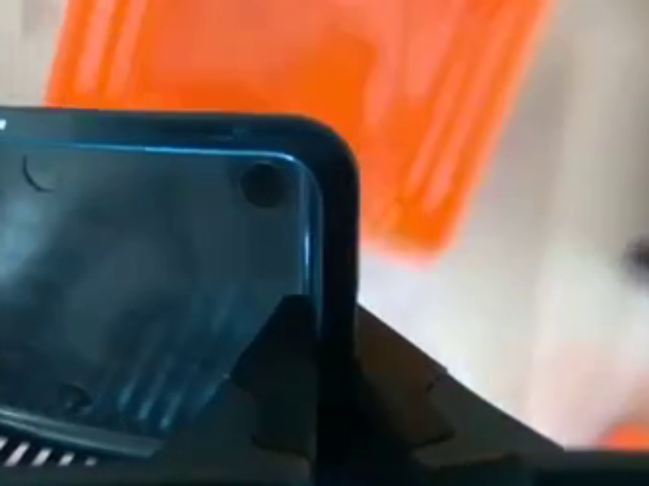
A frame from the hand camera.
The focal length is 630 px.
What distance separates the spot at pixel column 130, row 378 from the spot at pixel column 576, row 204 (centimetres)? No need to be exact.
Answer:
roughly 21 centimetres
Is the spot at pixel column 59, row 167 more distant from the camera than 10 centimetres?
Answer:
yep
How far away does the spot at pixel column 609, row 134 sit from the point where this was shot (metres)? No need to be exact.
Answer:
Maybe 0.28 metres.
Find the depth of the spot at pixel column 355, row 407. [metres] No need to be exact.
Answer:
Looks like 0.08 metres.
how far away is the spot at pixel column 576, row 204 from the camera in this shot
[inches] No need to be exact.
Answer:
Roughly 11 inches.
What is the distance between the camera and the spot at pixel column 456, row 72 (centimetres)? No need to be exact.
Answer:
I'd say 27 centimetres.
